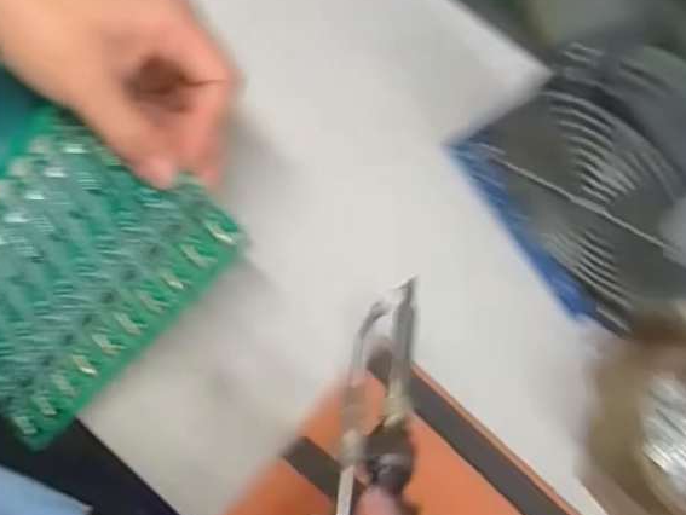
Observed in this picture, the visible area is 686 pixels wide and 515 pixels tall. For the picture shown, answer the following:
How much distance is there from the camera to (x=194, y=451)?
34.9 centimetres

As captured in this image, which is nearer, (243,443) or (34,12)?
(34,12)

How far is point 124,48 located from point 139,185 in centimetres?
6.5

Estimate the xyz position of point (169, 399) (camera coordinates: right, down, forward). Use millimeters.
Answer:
(-93, 75, 352)

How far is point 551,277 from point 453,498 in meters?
0.133

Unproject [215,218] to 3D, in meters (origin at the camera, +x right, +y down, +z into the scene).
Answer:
(-0.060, -0.018, 0.311)

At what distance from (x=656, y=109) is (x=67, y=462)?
49.2cm

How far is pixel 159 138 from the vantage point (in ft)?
0.986

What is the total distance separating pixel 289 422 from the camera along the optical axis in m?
0.355

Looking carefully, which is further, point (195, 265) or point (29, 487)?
point (29, 487)

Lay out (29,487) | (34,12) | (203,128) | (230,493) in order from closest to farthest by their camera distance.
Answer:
(34,12)
(203,128)
(230,493)
(29,487)

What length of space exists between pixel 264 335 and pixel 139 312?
0.238 ft

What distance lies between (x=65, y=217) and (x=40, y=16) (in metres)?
0.098

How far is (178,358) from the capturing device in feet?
1.174

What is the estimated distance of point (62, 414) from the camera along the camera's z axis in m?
0.340

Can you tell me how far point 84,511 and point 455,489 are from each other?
0.759ft

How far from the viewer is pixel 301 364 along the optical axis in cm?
36.5

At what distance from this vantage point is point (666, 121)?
27.8 cm

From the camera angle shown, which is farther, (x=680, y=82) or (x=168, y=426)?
(x=168, y=426)

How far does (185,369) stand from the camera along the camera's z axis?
1.172ft

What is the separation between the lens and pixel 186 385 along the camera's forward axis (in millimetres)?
355

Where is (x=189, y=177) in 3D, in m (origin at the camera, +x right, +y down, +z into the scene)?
(-0.073, -0.038, 0.309)

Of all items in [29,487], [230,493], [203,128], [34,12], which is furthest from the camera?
[29,487]
